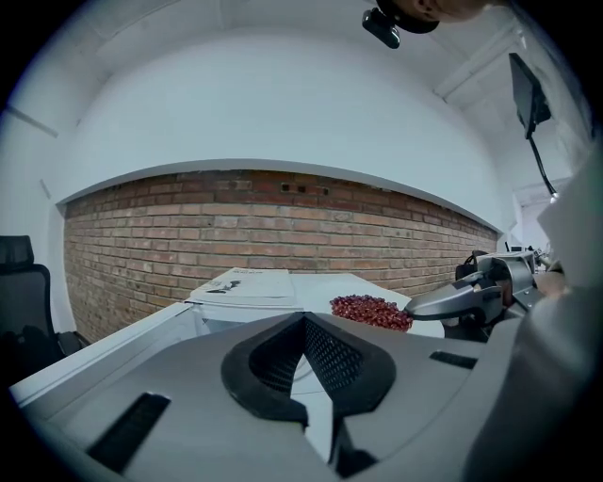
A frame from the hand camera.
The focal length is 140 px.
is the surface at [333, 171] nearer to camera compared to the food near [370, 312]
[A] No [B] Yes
A
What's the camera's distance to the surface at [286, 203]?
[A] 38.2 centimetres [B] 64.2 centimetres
B
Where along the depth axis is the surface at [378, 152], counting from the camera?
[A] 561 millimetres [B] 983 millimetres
A
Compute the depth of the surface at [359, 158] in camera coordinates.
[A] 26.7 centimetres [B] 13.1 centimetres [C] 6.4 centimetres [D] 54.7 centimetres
D
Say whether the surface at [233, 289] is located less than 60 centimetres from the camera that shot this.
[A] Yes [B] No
A
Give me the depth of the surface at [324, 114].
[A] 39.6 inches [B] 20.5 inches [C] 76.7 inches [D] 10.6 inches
B
